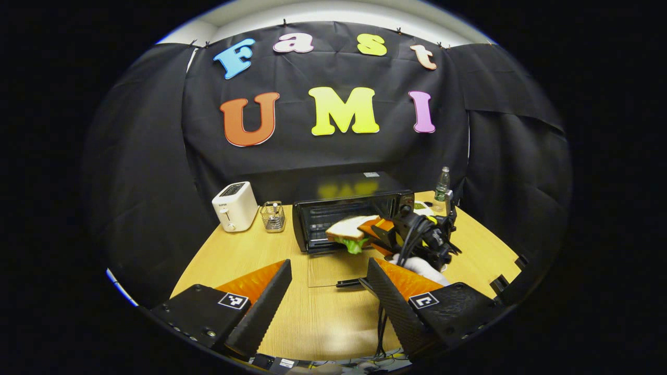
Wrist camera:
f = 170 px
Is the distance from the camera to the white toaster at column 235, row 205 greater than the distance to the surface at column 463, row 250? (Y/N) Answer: Y.
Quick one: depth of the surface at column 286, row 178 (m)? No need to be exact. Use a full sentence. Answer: The surface at column 286, row 178 sits 0.75 m from the camera.
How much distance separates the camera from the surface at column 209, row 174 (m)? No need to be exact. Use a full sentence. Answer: The scene depth at the surface at column 209, row 174 is 0.70 m.
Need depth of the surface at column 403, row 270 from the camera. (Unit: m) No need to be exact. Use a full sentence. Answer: Measured from the camera, the surface at column 403, row 270 is 0.11 m away.
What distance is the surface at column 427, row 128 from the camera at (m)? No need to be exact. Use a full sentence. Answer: The surface at column 427, row 128 sits 0.74 m from the camera.
